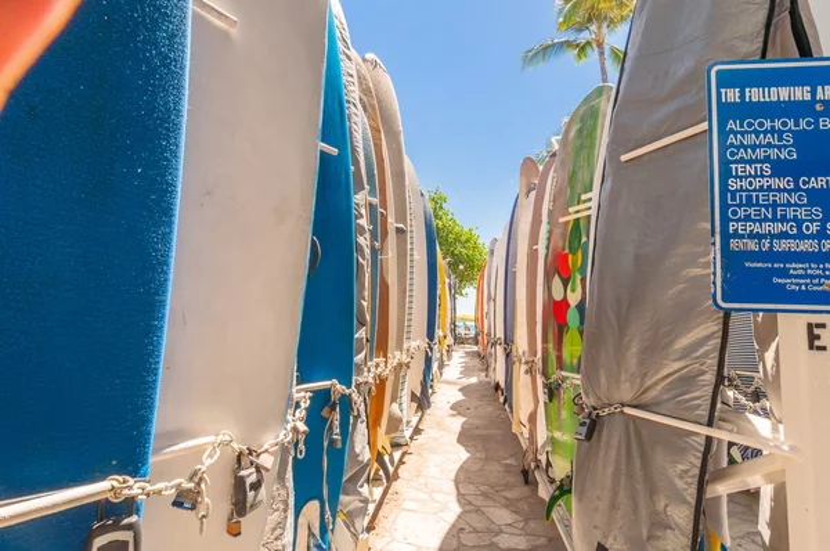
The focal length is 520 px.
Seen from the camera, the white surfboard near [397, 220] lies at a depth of 403 centimetres.
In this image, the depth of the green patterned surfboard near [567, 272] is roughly 302 centimetres.
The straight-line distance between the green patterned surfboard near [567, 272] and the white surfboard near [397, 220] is 150 centimetres.
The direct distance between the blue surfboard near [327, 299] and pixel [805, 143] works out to 181 centimetres.
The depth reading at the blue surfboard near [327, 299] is 234 centimetres.
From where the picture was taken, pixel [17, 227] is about 94 centimetres away.
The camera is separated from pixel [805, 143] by 143 centimetres.
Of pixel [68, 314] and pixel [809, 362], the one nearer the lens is pixel [68, 314].
